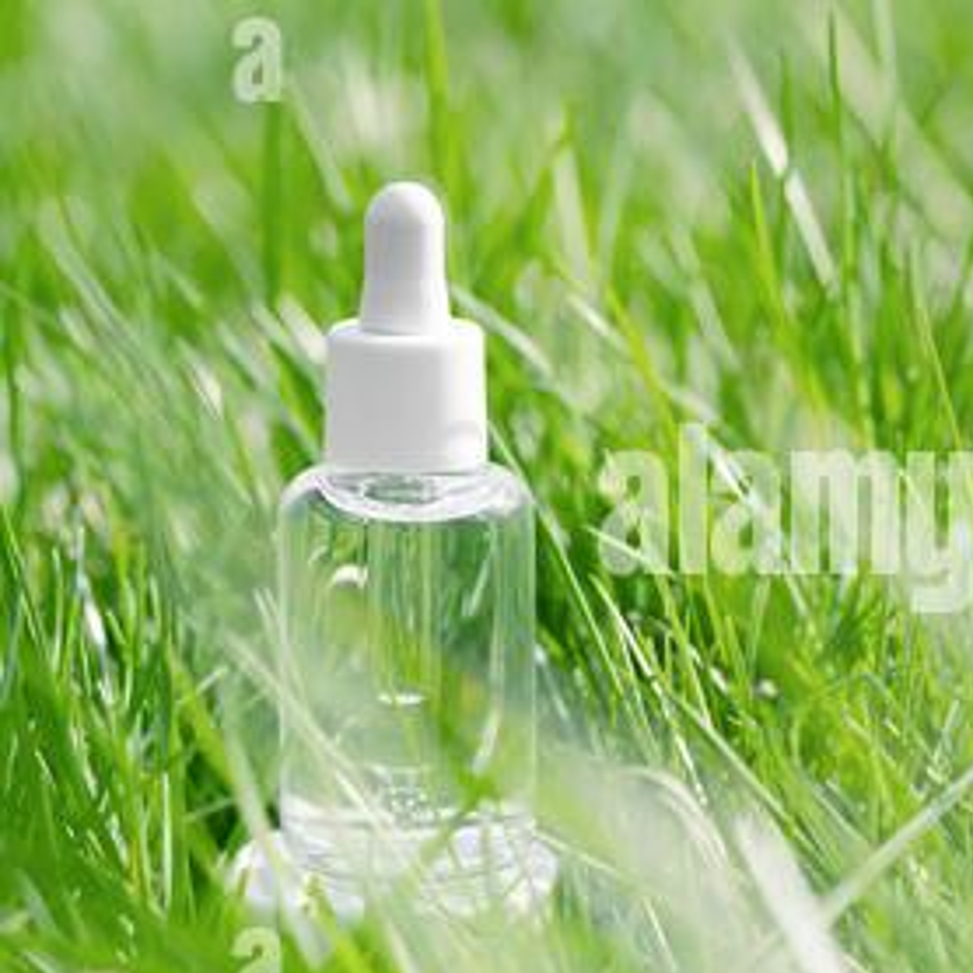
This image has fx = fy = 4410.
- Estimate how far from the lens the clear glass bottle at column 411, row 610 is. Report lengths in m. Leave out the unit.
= 0.634
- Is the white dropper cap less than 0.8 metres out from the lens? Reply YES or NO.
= YES.
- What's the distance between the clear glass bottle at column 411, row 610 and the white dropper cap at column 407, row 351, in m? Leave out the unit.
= 0.073
